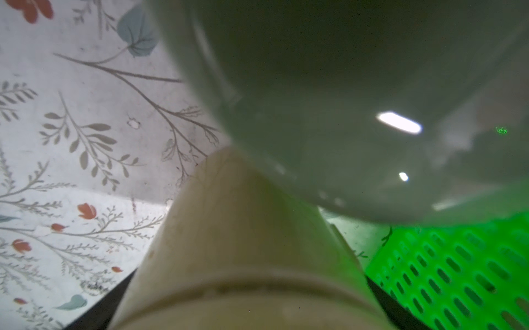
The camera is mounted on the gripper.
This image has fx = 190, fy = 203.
What's the depth to the bright green basket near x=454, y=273? Report lengths in mm.
Answer:
87 mm
sideways offset the bright green basket vs gripper
Report lengths in mm.
Answer:
95 mm right
